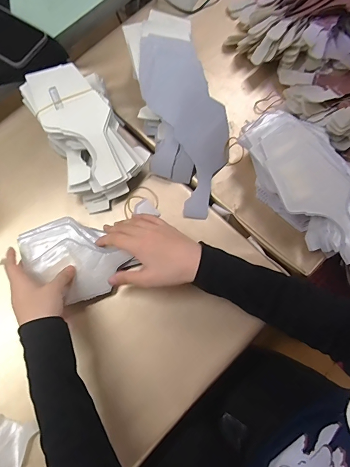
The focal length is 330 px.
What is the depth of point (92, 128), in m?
0.449
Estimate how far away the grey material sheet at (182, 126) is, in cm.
50.1
